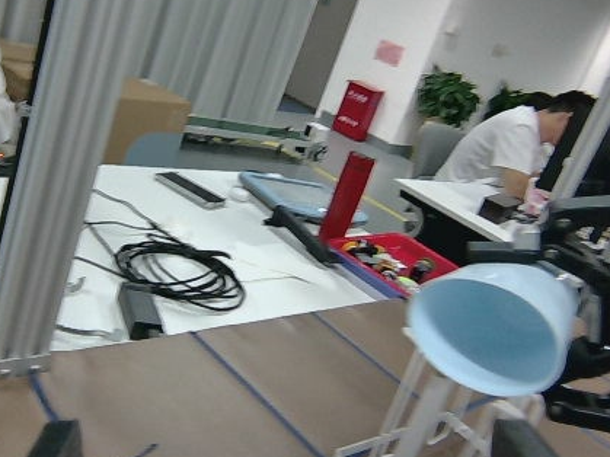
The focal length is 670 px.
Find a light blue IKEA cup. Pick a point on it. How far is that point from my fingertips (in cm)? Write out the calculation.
Where the fingertips would meet: pixel (293, 432), depth ≈ 16.0 cm
Light blue IKEA cup: pixel (491, 325), depth ≈ 42.6 cm
Forward = object depth − fingertip depth = 42.6 − 16.0 = 26.6 cm
Right of the fingertips ≈ 14.5 cm
Down from the fingertips ≈ 2.8 cm
Distance = √(forward² + right² + down²) = √(26.6² + 14.5² + 2.8²) = 30.4 cm
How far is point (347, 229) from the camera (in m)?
1.536
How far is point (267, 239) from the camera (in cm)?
143.0
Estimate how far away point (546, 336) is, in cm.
39.4
